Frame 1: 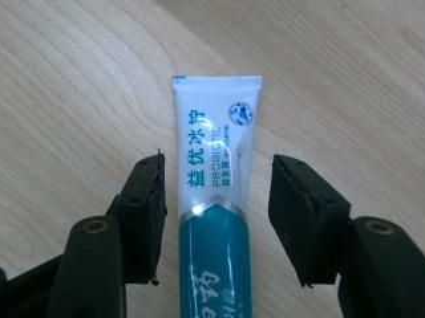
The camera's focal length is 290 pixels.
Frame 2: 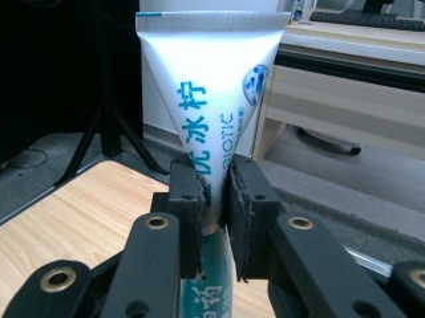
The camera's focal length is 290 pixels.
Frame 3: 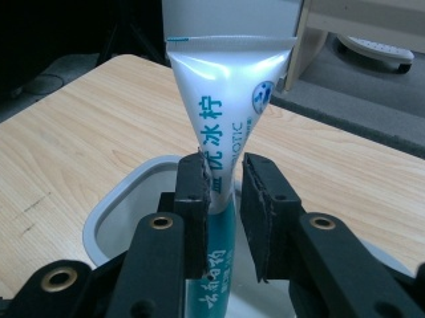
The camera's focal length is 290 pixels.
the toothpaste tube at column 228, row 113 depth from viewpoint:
0.08 m
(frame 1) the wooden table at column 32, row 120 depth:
0.15 m
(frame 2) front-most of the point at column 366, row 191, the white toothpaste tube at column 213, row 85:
the white toothpaste tube at column 213, row 85
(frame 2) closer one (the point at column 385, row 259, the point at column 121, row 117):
the point at column 385, row 259
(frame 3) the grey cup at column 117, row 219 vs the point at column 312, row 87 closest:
the grey cup at column 117, row 219
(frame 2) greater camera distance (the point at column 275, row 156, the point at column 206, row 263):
the point at column 275, row 156
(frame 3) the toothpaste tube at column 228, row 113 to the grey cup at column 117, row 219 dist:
0.11 m
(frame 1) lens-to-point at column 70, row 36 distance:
0.16 m
